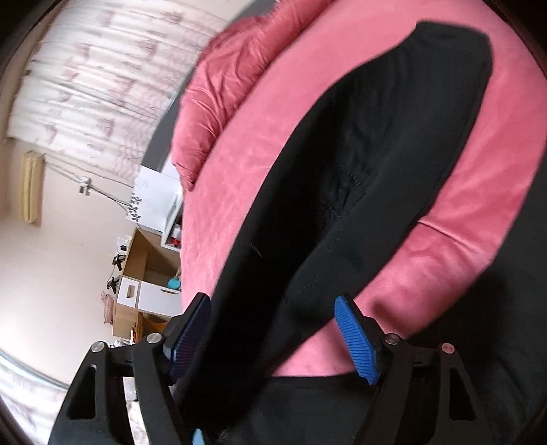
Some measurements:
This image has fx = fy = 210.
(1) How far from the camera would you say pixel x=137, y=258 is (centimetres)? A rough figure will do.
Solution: 181 cm.
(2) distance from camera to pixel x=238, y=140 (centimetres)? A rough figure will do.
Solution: Maybe 64 cm.
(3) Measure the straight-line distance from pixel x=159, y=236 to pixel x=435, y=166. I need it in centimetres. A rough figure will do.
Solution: Just about 231 cm.
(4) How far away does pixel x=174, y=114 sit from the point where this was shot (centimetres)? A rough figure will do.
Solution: Maybe 134 cm.
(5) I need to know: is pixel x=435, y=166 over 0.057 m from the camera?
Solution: Yes
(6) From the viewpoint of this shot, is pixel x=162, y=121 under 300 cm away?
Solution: Yes
